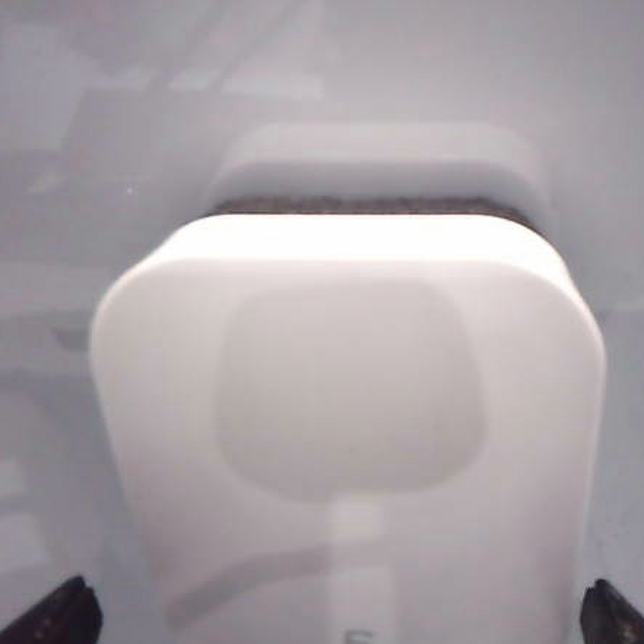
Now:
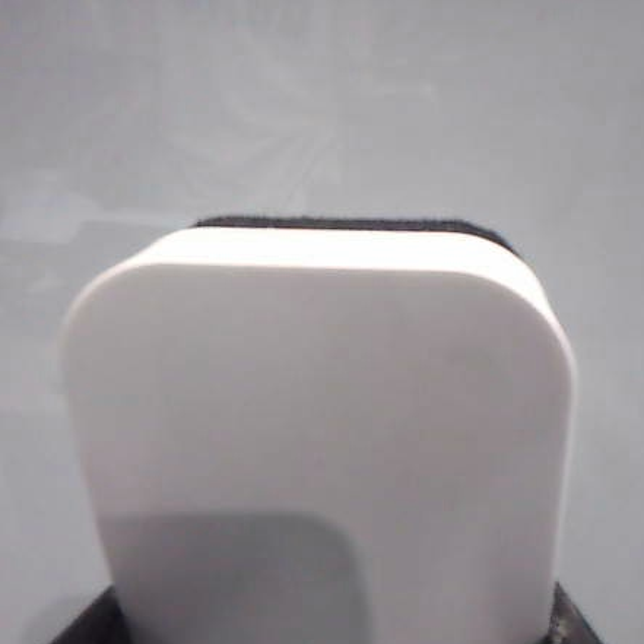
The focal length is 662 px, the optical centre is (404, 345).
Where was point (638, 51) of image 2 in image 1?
out of view
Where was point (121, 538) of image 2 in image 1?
moved
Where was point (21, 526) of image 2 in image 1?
out of view
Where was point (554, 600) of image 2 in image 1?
on the gripper
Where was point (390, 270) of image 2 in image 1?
moved
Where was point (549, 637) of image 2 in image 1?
on the gripper
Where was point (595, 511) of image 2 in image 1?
out of view
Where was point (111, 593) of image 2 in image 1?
on the gripper
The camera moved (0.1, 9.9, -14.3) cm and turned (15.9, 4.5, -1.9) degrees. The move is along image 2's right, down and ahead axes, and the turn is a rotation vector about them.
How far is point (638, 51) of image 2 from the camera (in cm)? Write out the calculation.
Same point in image 1: out of view, so can't triangulate
Estimated depth ≈ 23.1 cm
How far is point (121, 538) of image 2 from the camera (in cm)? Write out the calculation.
Same point in image 1: it moved, so can't triangulate
Estimated depth ≈ 8.8 cm
